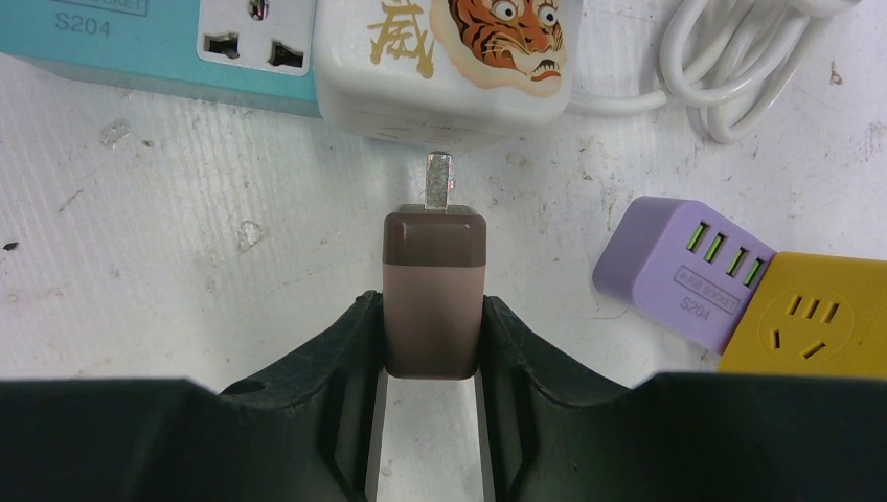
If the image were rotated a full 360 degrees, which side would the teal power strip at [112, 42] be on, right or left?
left

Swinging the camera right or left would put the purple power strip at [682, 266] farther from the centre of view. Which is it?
left

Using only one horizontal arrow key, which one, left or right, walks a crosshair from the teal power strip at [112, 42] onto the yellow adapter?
right

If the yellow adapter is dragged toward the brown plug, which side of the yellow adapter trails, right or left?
right

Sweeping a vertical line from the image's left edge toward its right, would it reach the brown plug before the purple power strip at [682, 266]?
yes

